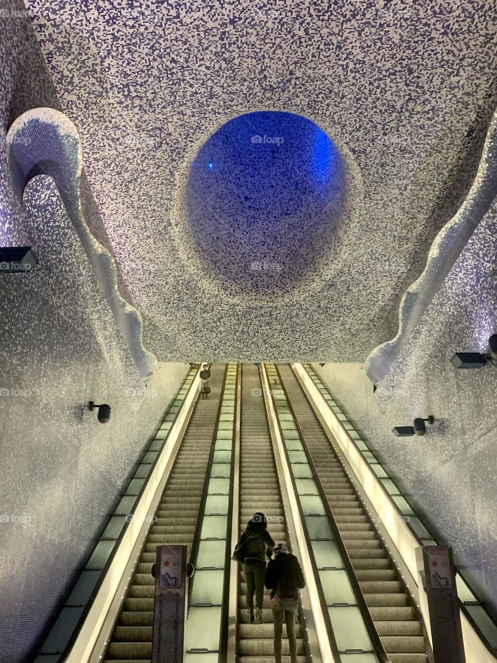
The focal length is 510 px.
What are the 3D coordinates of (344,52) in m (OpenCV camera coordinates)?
(0.69, -2.01, 3.74)

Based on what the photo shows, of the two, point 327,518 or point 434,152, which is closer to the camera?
point 434,152

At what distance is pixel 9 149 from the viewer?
132 inches

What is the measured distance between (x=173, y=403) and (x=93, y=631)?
781 centimetres

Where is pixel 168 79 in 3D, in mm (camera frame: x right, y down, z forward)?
(-600, -1894, 3921)

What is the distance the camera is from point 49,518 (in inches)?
171

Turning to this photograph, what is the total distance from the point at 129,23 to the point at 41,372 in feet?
8.64

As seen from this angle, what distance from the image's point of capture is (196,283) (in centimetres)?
610

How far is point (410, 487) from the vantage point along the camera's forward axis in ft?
23.0

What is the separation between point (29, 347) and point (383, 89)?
3365 mm

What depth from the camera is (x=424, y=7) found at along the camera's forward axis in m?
3.45

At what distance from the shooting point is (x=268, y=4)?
11.3 ft

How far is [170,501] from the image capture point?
26.5ft

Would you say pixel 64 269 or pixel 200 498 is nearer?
pixel 64 269

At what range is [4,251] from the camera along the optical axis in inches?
120

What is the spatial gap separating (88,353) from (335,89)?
352 centimetres

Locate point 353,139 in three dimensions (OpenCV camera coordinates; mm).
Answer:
(903, -1650, 4425)

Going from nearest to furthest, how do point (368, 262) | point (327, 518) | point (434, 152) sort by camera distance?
point (434, 152)
point (368, 262)
point (327, 518)

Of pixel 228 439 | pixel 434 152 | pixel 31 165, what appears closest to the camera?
pixel 31 165

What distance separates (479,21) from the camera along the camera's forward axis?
3.51 meters

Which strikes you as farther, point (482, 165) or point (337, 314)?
point (337, 314)

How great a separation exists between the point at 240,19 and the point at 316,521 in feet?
18.9

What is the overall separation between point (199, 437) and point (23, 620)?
24.5ft
